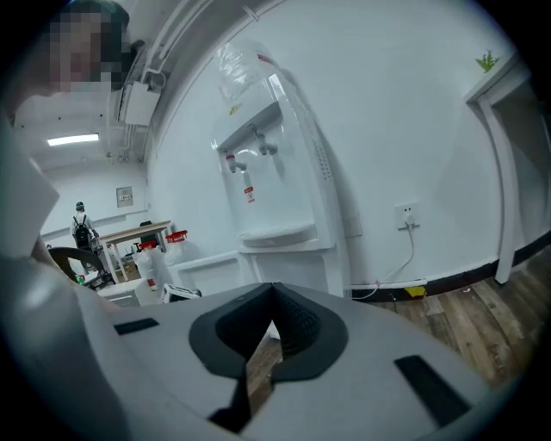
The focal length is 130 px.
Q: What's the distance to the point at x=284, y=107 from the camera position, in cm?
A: 24.1cm
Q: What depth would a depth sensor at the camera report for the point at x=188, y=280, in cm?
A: 42.2cm
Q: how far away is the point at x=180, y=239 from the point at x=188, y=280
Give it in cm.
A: 49.1cm
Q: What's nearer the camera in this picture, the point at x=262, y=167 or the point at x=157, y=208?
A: the point at x=262, y=167
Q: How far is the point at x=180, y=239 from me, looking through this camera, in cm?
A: 78.0cm
